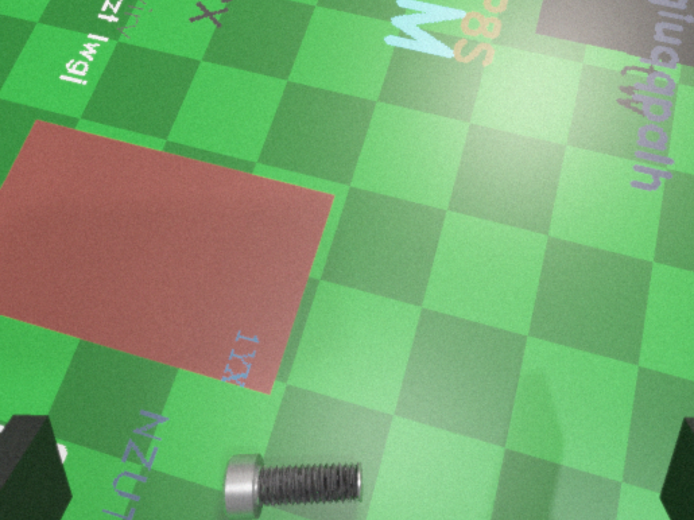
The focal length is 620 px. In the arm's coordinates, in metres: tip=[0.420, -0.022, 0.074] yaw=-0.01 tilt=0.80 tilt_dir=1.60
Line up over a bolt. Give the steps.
Bolt: pixel (285, 485)
Spot straight below the gripper: (377, 447)
Gap right in the picture ≈ -0.018 m
Gap up in the picture ≈ -0.007 m
Picture right, in the arm's axes = (cos(yaw), sin(yaw)) = (cos(-0.01), sin(-0.01)) = (1.000, -0.010)
Picture up, in the arm's axes = (-sin(yaw), cos(yaw)) = (0.010, 1.000)
Move = gap right · picture right + gap up · picture up = -0.018 · (1.000, -0.010) + (-0.007) · (0.010, 1.000) = (-0.018, -0.007) m
Target = tip + move = (0.420, -0.022) + (-0.018, -0.007) = (0.402, -0.029) m
Distance to move = √((-0.018)² + (-0.007)²) = 0.019 m
Lined up to begin with (within 0.02 m)? 0.019 < 0.02, so yes
